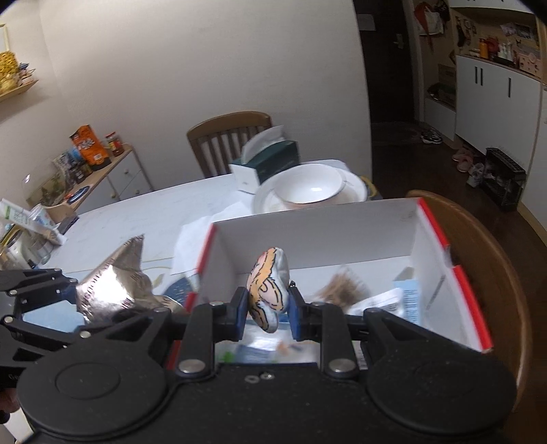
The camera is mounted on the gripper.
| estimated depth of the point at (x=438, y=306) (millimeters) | 236 |
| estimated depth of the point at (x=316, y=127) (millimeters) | 1204 |
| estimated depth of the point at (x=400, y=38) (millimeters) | 1877 |
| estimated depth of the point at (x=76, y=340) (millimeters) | 112 |
